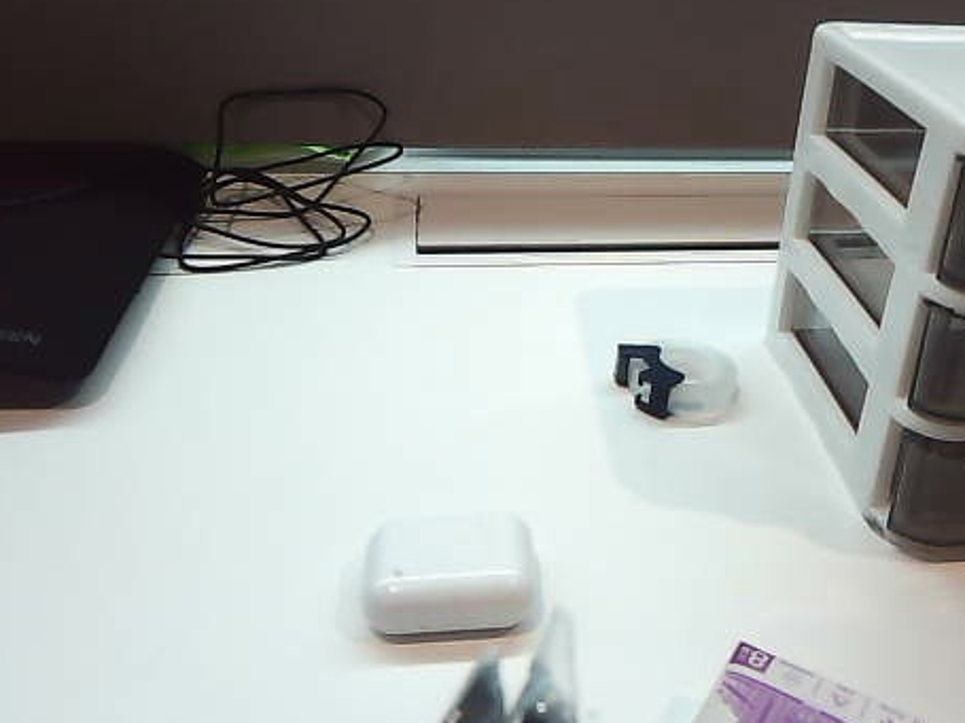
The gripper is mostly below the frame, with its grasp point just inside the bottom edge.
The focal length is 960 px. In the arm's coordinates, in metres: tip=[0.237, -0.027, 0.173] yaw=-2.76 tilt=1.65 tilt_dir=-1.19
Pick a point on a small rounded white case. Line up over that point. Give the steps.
Small rounded white case: at (452, 573)
Going straight down, the gripper lands: below the picture
Gap right in the picture ≈ -0.035 m
Gap up in the picture ≈ 0.169 m
Picture right, in the arm's axes = (cos(yaw), sin(yaw)) = (cos(-2.76), sin(-2.76)) = (-0.928, -0.372)
Picture up, in the arm's axes = (-sin(yaw), cos(yaw)) = (0.372, -0.928)
Move = gap right * picture right + gap up * picture up = -0.035 * (-0.928, -0.372) + 0.169 * (0.372, -0.928) = (0.095, -0.144) m
Target = tip + move = (0.237, -0.027) + (0.095, -0.144) = (0.332, -0.171) m
Length of the move = sqrt(0.095^2 + (-0.144)^2) = 0.173 m
Lined up before the move (within 0.02 m)? 0.173 >= 0.02, so no
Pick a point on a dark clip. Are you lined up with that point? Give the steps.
Dark clip: at (669, 378)
Going straight down, the gripper lands: below the picture
Gap right in the picture ≈ 0.039 m
Gap up in the picture ≈ 0.302 m
Picture right, in the arm's axes = (cos(yaw), sin(yaw)) = (cos(-2.76), sin(-2.76)) = (-0.928, -0.372)
Picture up, in the arm's axes = (-sin(yaw), cos(yaw)) = (0.372, -0.928)
Move = gap right * picture right + gap up * picture up = 0.039 * (-0.928, -0.372) + 0.302 * (0.372, -0.928) = (0.076, -0.295) m
Target = tip + move = (0.237, -0.027) + (0.076, -0.295) = (0.313, -0.322) m
Length of the move = sqrt(0.076^2 + (-0.295)^2) = 0.305 m
Lined up (within 0.02 m)? 0.305 >= 0.02, so no
